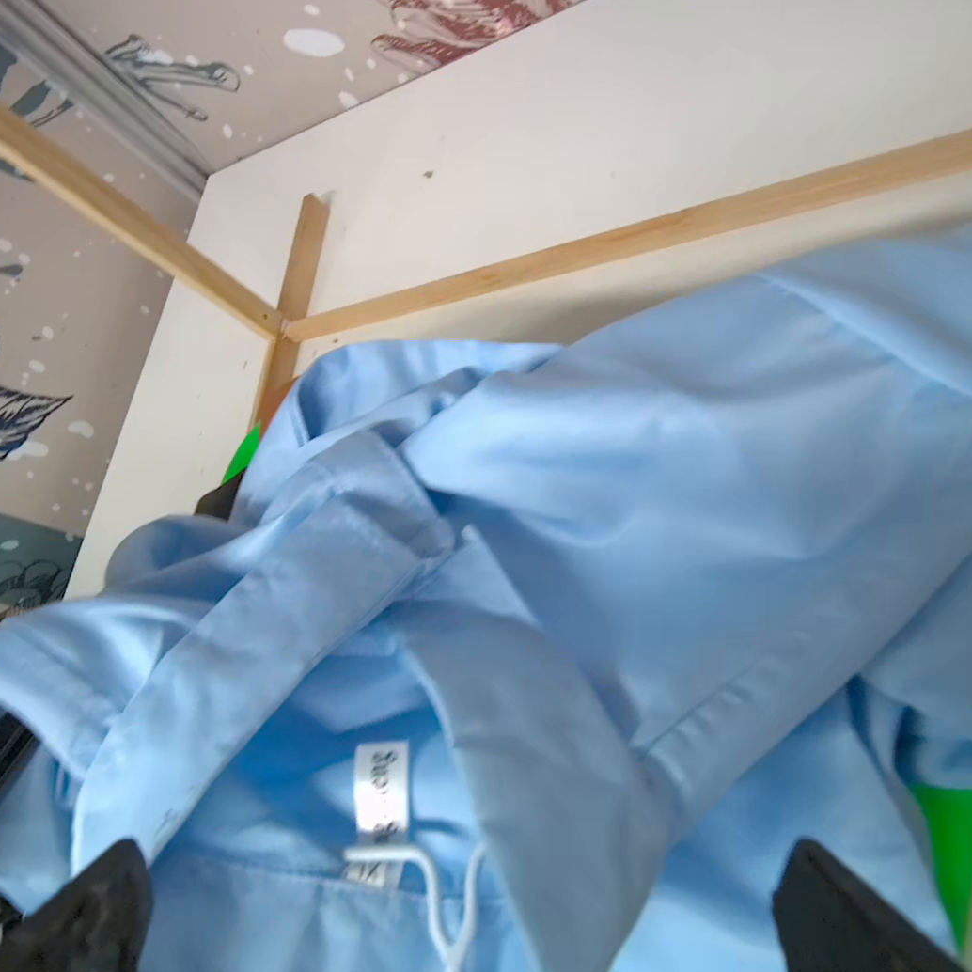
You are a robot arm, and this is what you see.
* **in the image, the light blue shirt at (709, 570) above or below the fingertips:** above
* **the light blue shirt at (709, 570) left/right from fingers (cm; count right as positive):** 6.9
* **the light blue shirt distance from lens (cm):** 17.8
